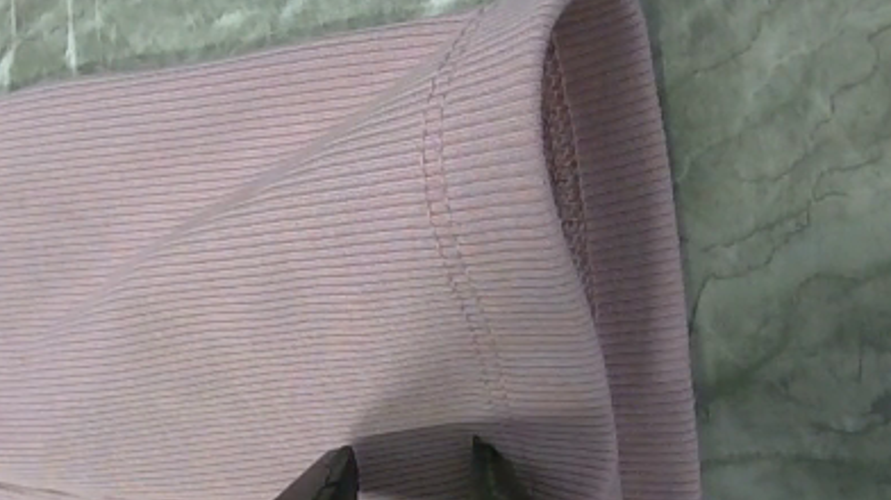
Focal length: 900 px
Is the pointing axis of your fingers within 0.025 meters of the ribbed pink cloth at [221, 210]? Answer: no
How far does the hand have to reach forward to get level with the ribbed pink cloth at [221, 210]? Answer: 3.6 centimeters
